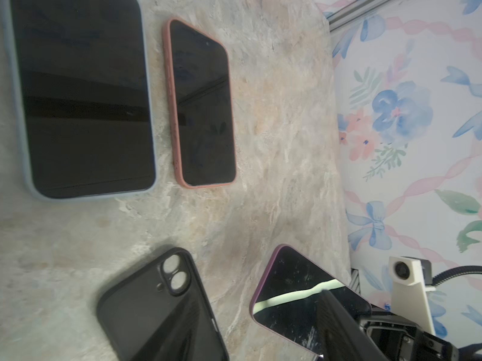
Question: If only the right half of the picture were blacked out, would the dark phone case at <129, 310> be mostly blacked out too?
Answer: no

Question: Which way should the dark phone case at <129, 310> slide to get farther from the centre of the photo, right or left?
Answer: left

